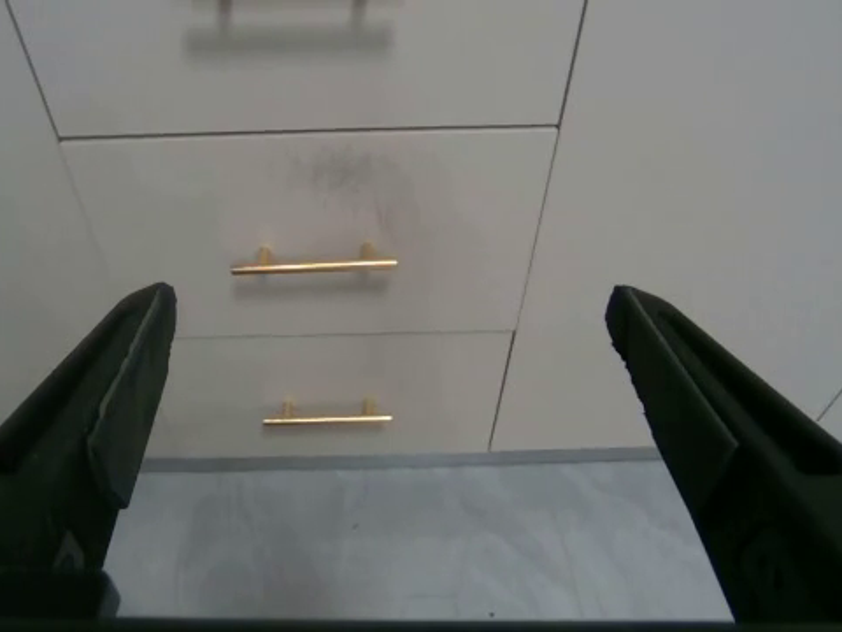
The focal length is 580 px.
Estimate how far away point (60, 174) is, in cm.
47.6
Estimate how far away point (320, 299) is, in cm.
59.1
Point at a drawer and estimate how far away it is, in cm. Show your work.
Position in the image: (307, 64)
Edge pixels: (34, 68), (569, 68)
Apparent size = 569 - 34 = 535 px
True size ≈ 39.8 cm
Distance = focal length × true size / apparent size = 580 × 39.8 / 535 = 43.1 cm
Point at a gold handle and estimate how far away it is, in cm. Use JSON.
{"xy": [369, 262], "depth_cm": 53.8}
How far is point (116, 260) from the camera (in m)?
0.542
